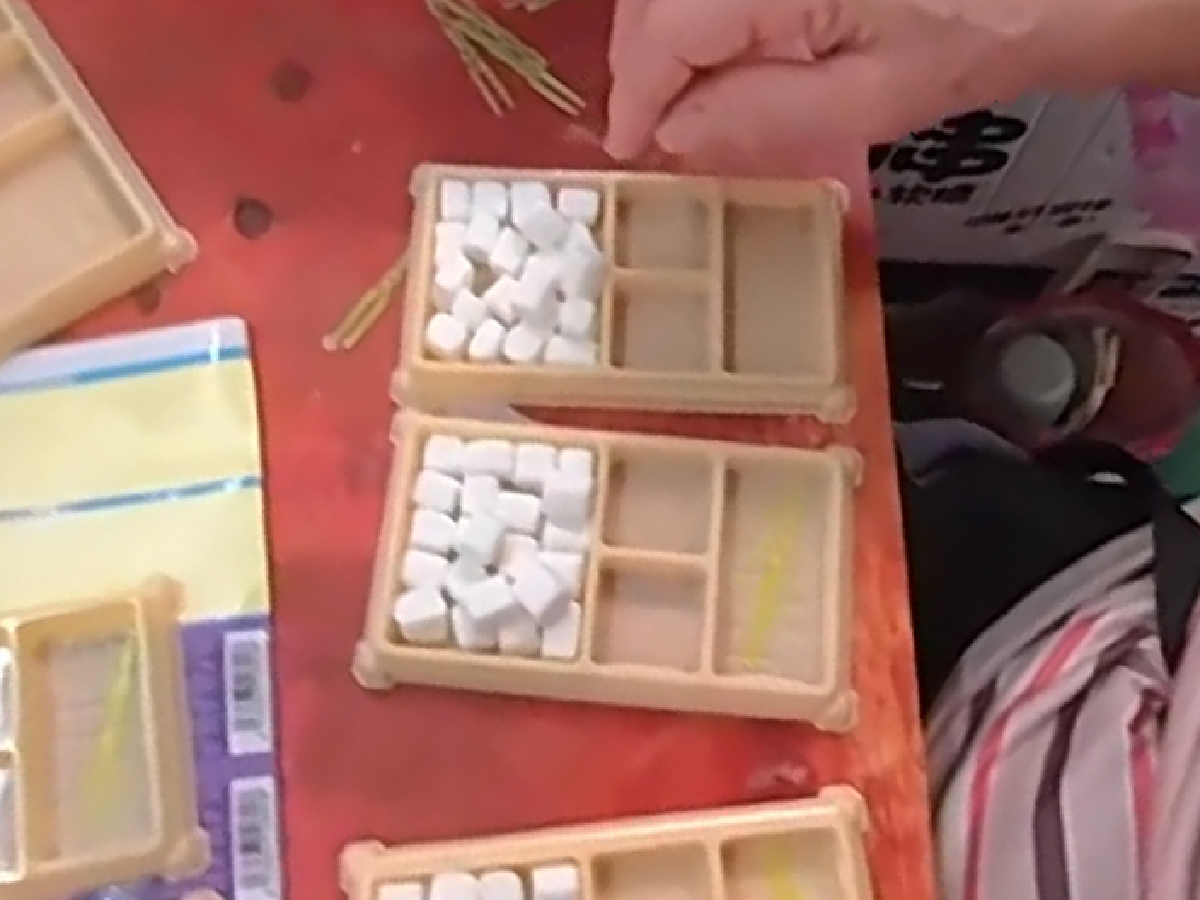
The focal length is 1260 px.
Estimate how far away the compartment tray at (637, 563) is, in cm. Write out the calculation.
Endpoints: (377, 547), (853, 591)
Real span ≈ 13.6 cm
Apparent span = √((853 − 377)² + (591 − 547)²) = 478 px
Depth = focal length × real span / apparent span = 1260 × 13.6 / 478 = 35.8 cm
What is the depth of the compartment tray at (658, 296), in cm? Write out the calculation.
Endpoints: (404, 287), (841, 299)
Real span ≈ 13.5 cm
Apparent span = √((841 − 404)² + (299 − 287)²) = 437 px
Depth = focal length × real span / apparent span = 1260 × 13.5 / 437 = 38.9 cm
